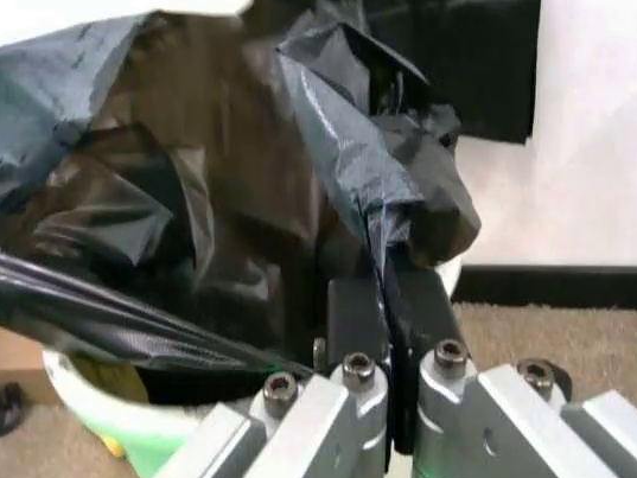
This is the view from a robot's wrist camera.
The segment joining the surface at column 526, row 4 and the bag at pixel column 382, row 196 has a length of 35.0 centimetres.
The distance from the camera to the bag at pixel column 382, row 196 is 11.4 centimetres.
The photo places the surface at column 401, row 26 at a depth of 44.0 centimetres.
